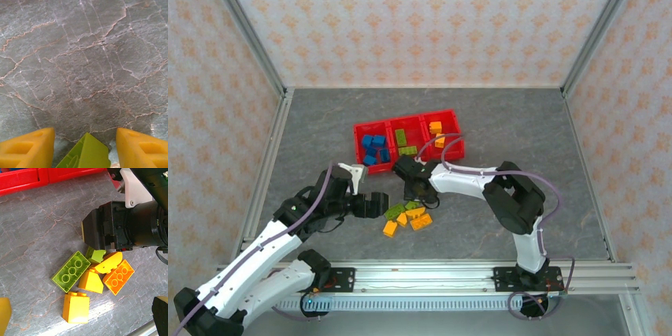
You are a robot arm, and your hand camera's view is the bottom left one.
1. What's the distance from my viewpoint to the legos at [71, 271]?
Close to 242 mm.
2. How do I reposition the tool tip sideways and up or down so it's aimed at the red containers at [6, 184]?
Needs 104 mm to the left and 68 mm up to point at the red containers at [6, 184].
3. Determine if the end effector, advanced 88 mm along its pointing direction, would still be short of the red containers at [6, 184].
Yes
